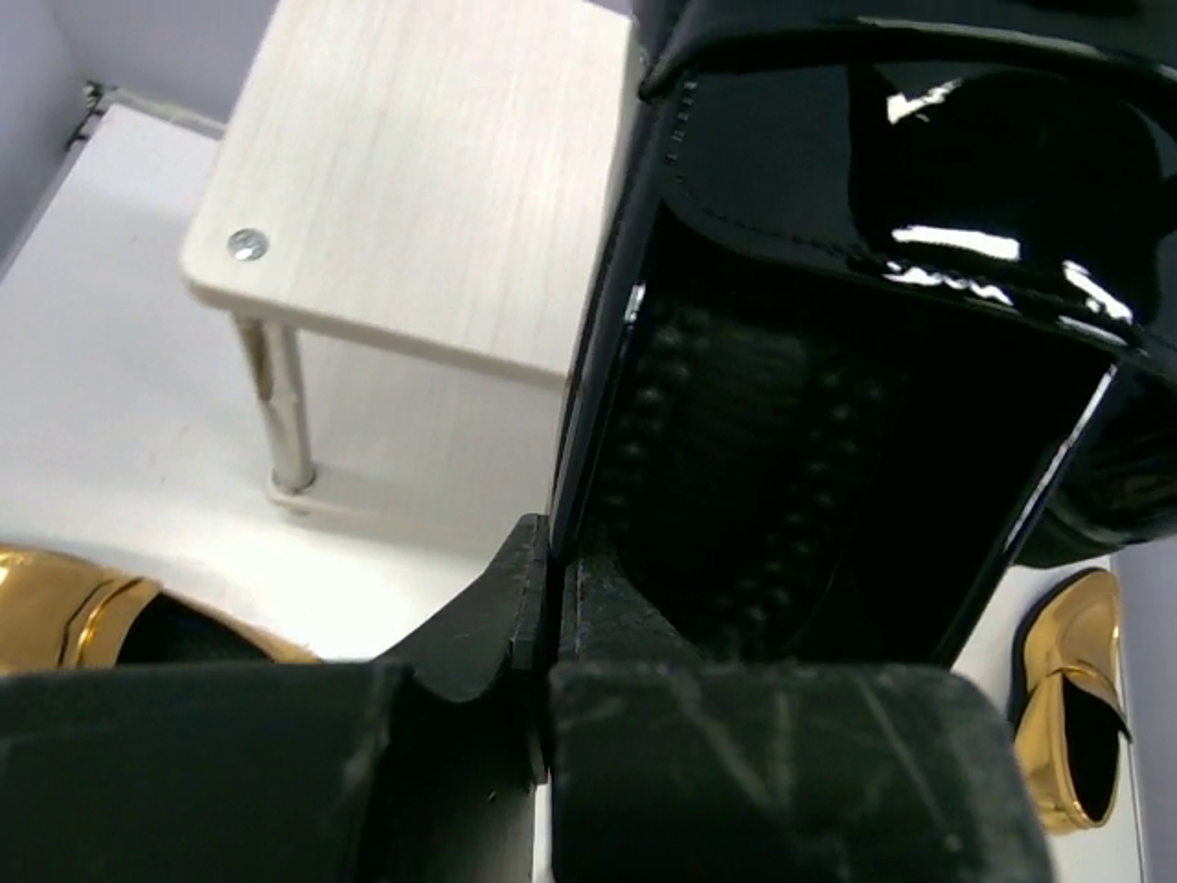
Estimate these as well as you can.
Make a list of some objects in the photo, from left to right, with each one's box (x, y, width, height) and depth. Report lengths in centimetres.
gold loafer shoe: [0, 545, 316, 130]; 43.7 cm
gold loafer shoe: [1011, 570, 116, 263]; 62.2 cm

